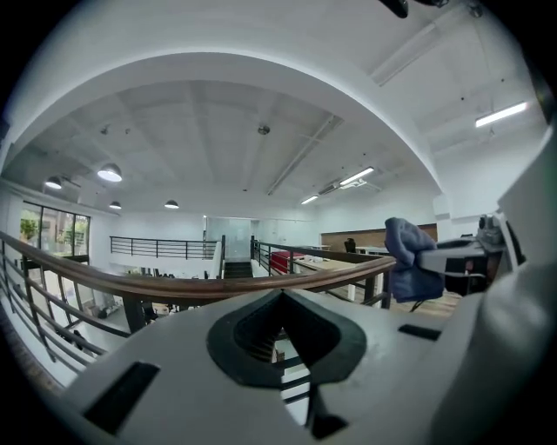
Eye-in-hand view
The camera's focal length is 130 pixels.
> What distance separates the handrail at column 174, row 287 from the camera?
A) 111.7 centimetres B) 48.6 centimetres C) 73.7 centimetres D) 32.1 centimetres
D
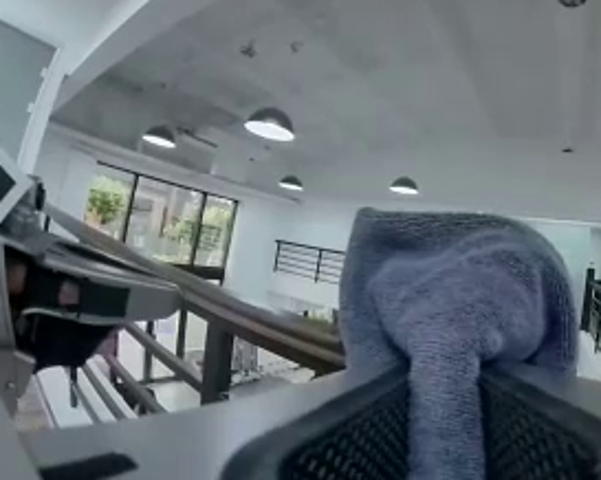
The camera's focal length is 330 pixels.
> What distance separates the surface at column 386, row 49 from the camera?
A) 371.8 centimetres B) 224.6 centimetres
A
